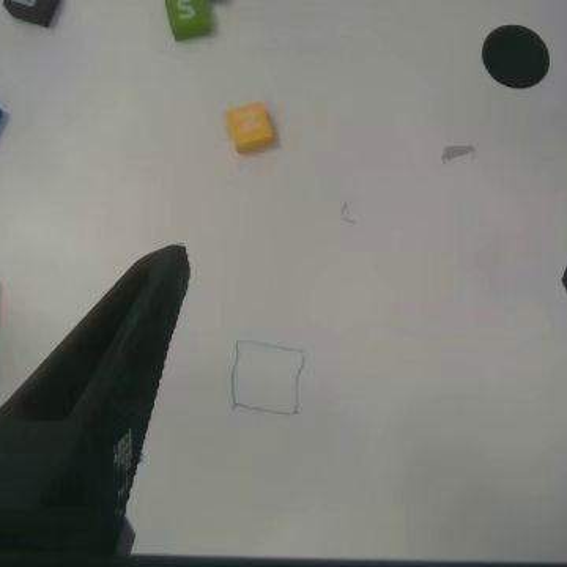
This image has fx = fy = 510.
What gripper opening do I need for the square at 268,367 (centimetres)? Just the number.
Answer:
5.0
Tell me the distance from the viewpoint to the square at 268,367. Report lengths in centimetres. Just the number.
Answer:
37.9
